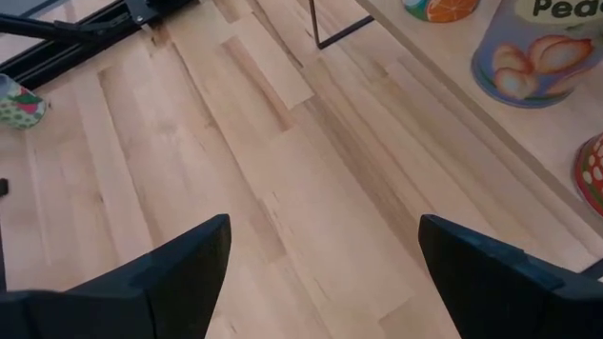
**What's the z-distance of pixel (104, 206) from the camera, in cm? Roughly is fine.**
Roughly 41 cm from the viewpoint.

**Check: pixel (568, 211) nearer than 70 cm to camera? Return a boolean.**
True

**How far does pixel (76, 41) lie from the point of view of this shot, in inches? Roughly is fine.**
Depth: 20 in.

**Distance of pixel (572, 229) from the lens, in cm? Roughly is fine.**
30 cm or so.

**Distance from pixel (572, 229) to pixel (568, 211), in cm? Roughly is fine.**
Looks like 2 cm.

